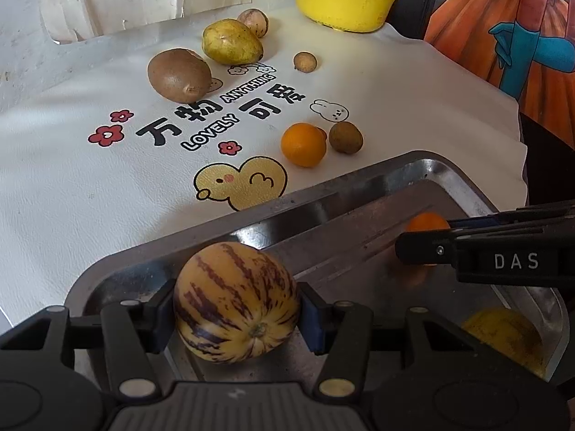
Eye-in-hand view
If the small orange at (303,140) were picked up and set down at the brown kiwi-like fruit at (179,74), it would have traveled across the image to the left.
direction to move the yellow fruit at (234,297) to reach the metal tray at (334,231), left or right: right
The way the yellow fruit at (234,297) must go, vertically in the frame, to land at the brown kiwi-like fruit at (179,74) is up.
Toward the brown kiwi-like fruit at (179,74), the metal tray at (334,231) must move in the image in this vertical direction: up.
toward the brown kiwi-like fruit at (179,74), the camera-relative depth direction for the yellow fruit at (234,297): farther
